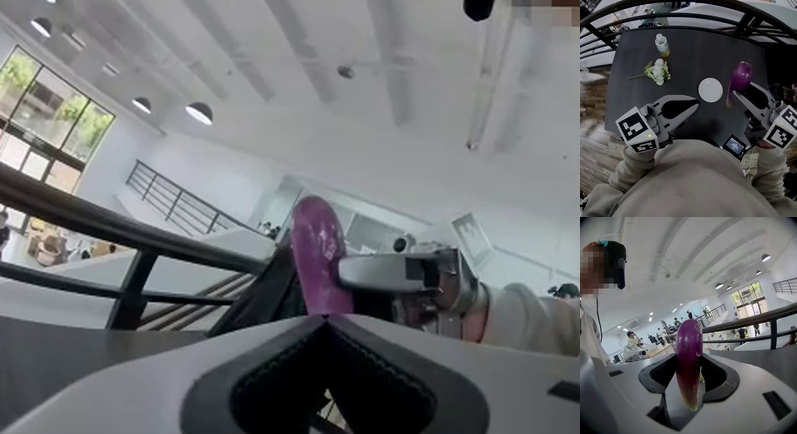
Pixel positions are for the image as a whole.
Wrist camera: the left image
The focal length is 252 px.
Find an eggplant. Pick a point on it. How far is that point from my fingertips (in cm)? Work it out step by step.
Where the fingertips would meet: pixel (344, 307), depth ~ 11.0 cm
Eggplant: pixel (318, 253), depth ~ 19.4 cm
Ahead = object depth - fingertip depth = 19.4 - 11.0 = 8.4 cm
Right of the fingertips ~ -1.5 cm
Down from the fingertips ~ -0.5 cm
Distance = sqrt(ahead**2 + right**2 + down**2) = sqrt(8.4**2 + (-1.5)**2 + (-0.5)**2) = 8.5 cm
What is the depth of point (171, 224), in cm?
509.0
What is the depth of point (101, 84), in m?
4.580
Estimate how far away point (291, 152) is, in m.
4.758
